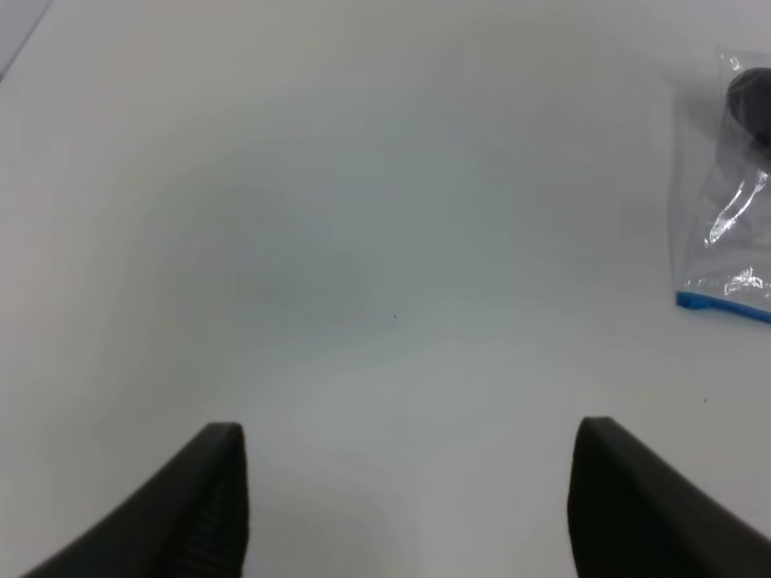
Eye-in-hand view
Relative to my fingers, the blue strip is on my right.
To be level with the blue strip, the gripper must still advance 297 mm.
